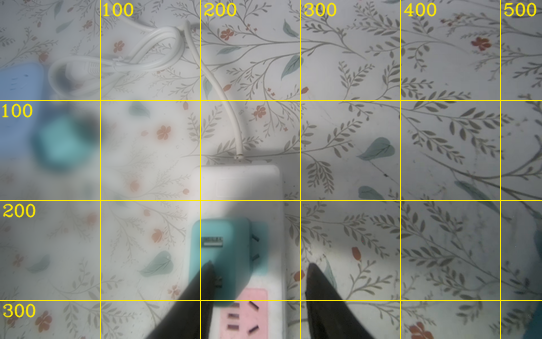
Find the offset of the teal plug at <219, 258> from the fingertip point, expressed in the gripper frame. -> Roughly 0.8 inches left, 0.1 inches up and 0.2 inches forward.
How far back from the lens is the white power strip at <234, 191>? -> Estimated at 6.0 inches.
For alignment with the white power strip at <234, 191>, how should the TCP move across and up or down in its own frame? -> Approximately 0.8 inches left and 0.1 inches up.
